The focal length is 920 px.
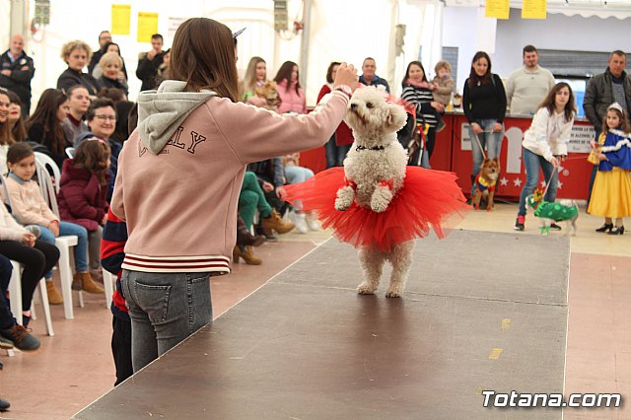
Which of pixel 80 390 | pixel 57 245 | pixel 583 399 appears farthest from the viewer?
pixel 57 245

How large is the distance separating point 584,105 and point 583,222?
4.45ft

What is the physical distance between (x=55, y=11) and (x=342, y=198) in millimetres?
7921

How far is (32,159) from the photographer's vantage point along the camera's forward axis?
517 cm

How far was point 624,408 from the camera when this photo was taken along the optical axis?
13.0 ft

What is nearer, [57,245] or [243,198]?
[57,245]

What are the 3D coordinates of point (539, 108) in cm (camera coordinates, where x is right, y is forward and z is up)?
(219, 902, 99)

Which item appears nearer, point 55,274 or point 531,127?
point 55,274

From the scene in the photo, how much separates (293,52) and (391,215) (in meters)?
7.71

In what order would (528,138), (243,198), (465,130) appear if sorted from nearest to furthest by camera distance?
(243,198) → (528,138) → (465,130)

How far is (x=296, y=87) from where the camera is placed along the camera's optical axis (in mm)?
9523

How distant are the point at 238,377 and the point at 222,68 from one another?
0.83 m

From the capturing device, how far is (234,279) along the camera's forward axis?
645 centimetres

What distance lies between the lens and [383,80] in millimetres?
9961

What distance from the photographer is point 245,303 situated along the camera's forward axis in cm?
303

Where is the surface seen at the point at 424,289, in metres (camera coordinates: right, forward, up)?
(0.40, 3.37, -0.29)

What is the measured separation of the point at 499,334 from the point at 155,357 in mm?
1012

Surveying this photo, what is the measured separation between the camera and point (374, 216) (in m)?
3.21

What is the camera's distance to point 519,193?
10.9m

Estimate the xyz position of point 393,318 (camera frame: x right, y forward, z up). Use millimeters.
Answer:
(248, 2920, -345)

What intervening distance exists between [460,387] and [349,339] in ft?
1.59

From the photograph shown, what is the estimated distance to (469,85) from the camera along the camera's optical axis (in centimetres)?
1038

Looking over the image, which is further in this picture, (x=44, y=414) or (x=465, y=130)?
(x=465, y=130)
